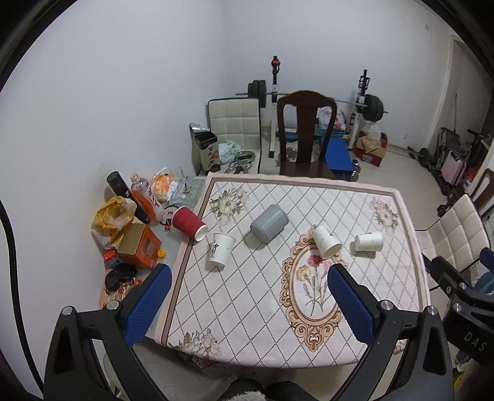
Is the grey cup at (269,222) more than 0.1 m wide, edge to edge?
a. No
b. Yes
a

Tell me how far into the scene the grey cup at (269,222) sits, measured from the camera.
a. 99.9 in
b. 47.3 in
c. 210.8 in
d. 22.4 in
d

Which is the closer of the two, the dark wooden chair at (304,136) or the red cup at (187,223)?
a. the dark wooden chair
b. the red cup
b

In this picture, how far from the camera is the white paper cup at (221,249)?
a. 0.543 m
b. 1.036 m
a

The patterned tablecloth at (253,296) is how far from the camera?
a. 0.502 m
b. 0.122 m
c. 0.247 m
a

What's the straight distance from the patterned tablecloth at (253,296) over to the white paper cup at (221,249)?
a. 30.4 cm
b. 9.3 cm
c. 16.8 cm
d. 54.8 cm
c

